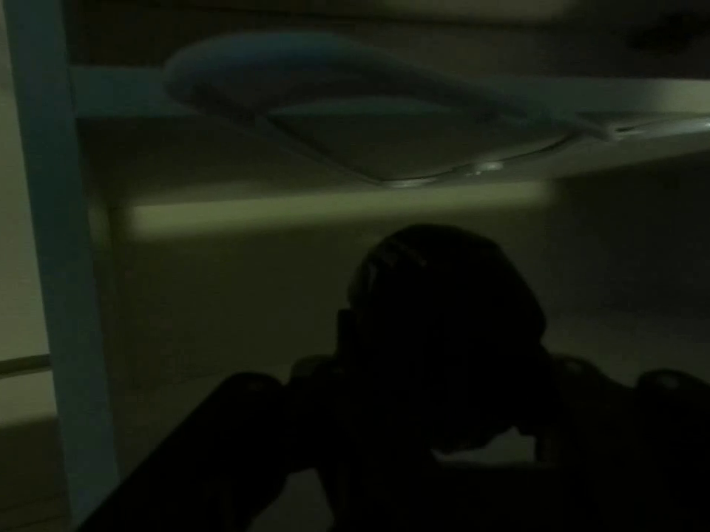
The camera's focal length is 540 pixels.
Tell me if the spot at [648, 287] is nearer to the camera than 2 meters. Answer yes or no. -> yes
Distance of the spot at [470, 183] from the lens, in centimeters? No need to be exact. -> That's 63 centimeters.
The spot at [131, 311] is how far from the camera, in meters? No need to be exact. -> Roughly 0.50 meters.
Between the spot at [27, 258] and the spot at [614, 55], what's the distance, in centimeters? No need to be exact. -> Looks like 70 centimeters.
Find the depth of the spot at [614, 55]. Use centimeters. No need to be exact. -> Approximately 69 centimeters.
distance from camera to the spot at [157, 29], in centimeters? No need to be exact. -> It's about 48 centimeters away.
